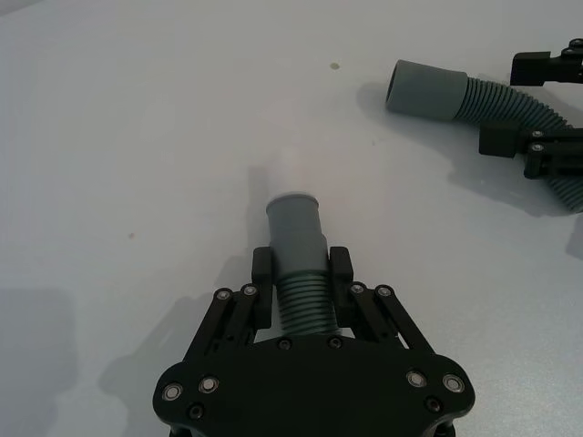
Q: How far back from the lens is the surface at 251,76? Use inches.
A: ~7.8 inches
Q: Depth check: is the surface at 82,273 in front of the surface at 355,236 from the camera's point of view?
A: yes
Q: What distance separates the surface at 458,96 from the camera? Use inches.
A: ~7.5 inches
